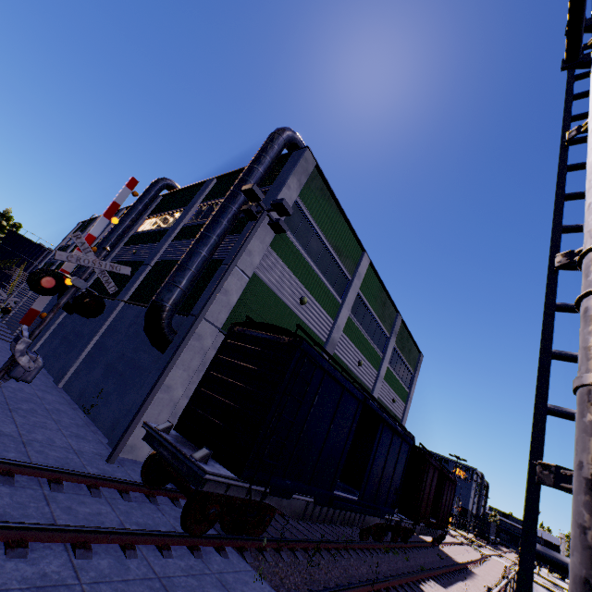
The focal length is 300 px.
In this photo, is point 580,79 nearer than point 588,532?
No

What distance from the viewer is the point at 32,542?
4180 millimetres

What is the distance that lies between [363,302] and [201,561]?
17.3m

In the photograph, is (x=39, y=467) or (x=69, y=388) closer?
(x=39, y=467)

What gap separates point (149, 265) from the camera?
1719 centimetres

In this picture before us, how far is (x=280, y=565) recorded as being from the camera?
288 inches

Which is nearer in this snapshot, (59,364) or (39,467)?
(39,467)

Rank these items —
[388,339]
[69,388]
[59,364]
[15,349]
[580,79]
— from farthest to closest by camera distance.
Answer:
[388,339] > [59,364] > [69,388] > [15,349] > [580,79]

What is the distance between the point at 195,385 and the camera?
11188 mm

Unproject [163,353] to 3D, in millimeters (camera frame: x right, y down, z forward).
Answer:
(-5073, 2209, 11312)

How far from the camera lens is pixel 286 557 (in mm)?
7766

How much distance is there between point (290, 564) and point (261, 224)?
11389 millimetres

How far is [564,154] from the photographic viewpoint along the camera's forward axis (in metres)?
3.45

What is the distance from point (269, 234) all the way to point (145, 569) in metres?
11.2

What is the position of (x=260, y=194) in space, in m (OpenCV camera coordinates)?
(-1.36, -3.87, 11.31)

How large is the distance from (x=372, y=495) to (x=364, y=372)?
34.3 ft

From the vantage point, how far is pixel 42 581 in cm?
365

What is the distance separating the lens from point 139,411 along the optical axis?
874 centimetres

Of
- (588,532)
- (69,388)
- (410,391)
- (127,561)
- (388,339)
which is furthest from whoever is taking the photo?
(410,391)

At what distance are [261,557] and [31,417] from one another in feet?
25.1

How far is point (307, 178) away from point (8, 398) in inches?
571

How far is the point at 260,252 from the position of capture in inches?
508

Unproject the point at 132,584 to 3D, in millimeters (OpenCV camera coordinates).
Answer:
(-2379, 4198, 4312)
